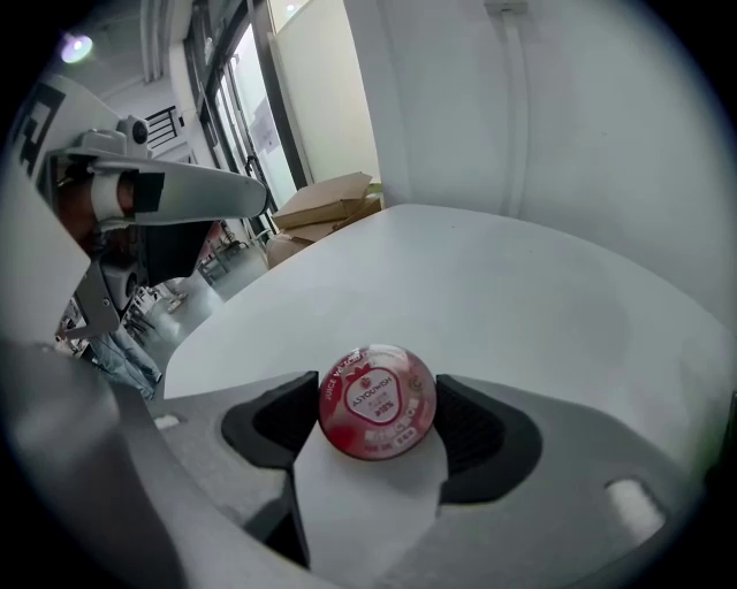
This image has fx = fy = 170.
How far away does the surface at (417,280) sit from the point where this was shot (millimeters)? 193 millimeters
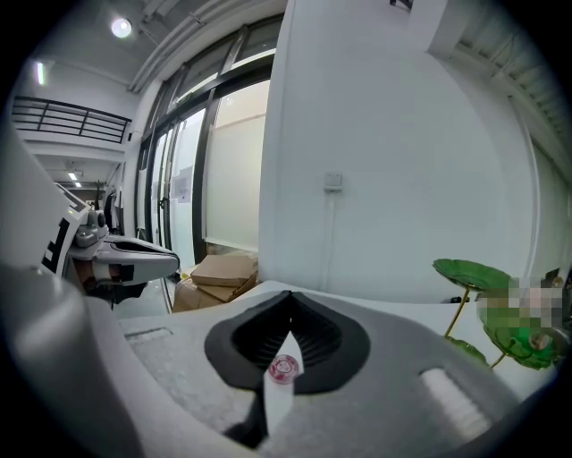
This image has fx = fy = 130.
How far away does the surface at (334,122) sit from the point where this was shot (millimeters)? 550 millimeters
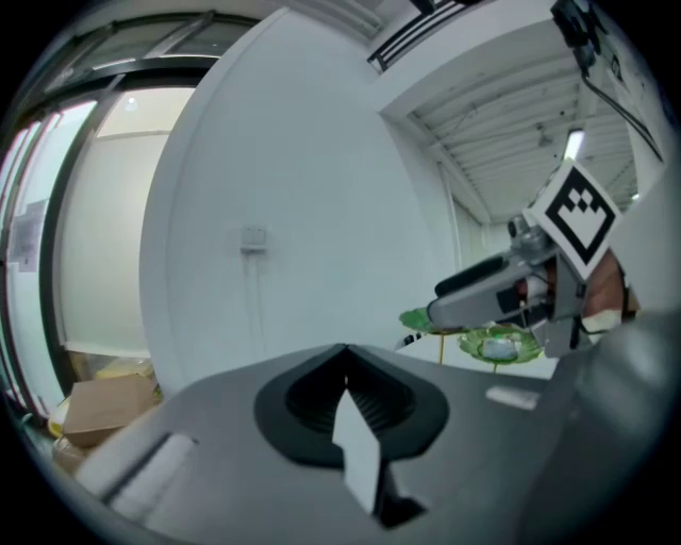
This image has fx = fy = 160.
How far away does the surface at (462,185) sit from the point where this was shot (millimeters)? 2127 millimeters
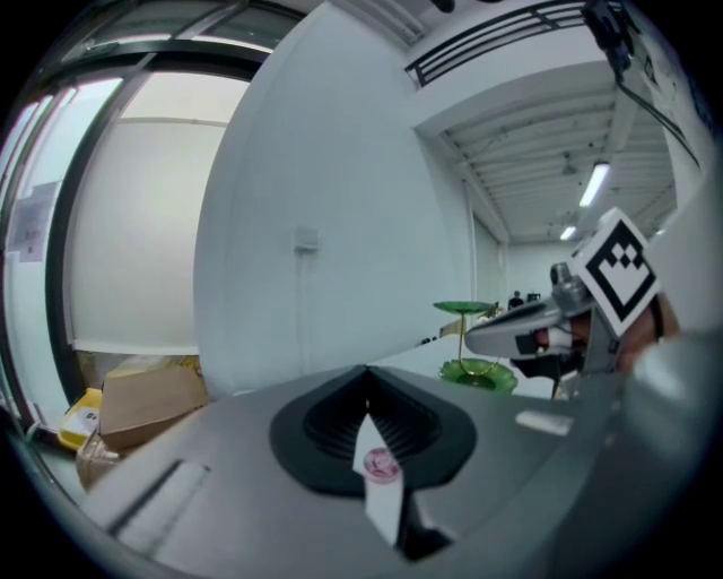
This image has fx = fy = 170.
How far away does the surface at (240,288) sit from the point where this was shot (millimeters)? 467 millimeters
